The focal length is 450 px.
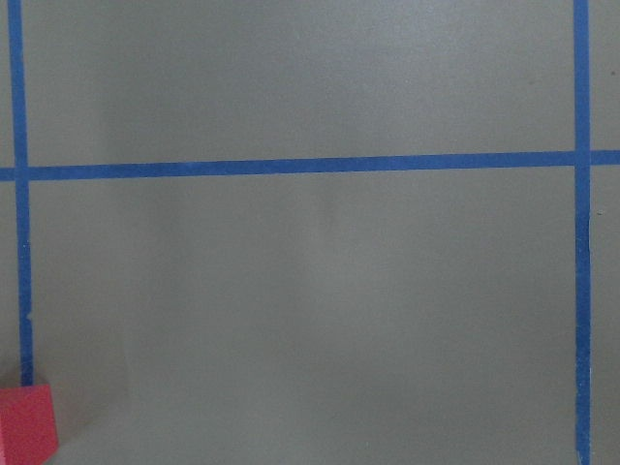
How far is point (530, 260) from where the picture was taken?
1.002ft

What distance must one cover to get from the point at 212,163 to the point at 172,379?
0.157 meters

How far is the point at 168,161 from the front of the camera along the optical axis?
1.042ft

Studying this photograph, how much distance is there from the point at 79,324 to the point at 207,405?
110mm

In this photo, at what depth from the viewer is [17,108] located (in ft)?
1.059

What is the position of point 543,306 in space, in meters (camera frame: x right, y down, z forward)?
(0.160, 0.052, 0.306)

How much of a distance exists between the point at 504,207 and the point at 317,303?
0.145 meters

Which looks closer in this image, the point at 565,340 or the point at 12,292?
the point at 565,340

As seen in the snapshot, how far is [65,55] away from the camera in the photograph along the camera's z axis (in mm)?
320

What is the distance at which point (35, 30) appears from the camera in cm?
32.1

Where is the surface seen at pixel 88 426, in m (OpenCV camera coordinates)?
(-0.161, 0.143, 0.325)

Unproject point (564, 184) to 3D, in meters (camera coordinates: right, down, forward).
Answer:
(0.173, -0.031, 0.303)

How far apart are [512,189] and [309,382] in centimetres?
19.4

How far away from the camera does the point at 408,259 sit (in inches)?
12.21

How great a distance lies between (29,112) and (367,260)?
0.266 meters

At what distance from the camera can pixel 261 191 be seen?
12.39 inches

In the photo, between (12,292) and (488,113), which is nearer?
(488,113)

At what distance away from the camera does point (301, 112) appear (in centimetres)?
31.2

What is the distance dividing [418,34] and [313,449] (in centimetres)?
29.9

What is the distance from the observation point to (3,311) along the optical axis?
1.070 ft
